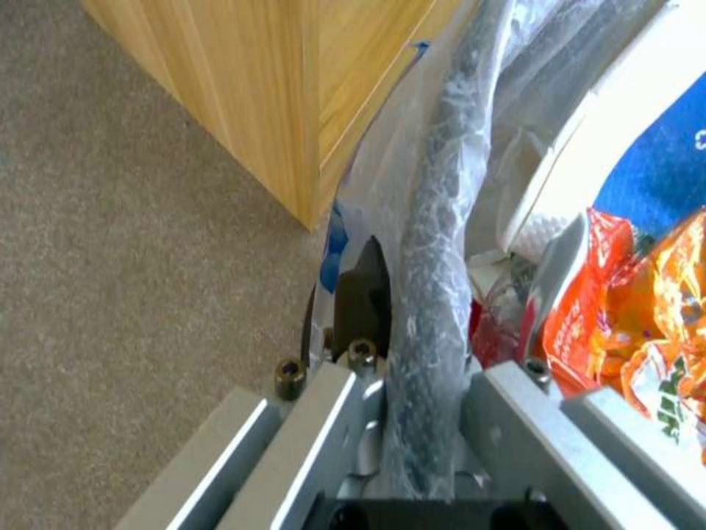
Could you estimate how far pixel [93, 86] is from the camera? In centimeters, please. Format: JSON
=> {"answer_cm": 45.1}
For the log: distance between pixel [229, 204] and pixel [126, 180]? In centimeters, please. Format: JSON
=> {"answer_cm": 12.3}
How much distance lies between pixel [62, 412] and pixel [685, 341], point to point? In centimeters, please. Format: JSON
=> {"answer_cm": 47.8}
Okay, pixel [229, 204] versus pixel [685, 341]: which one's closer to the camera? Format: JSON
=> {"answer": "pixel [685, 341]"}
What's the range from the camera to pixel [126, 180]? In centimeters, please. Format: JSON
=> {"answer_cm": 42.6}
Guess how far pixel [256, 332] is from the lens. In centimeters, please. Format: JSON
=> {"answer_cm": 39.8}
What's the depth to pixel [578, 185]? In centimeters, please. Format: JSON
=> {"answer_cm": 13.5}
